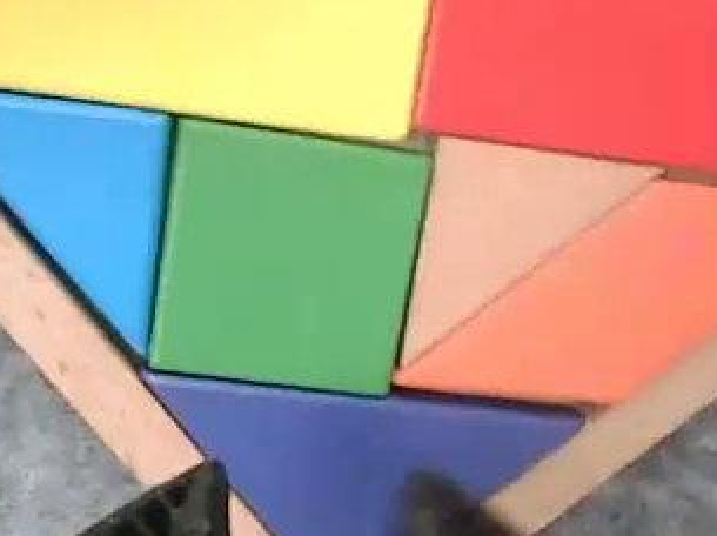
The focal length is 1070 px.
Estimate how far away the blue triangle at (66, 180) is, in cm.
14.5
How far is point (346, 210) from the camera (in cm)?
15.1
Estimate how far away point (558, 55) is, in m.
0.148
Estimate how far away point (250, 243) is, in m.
0.150
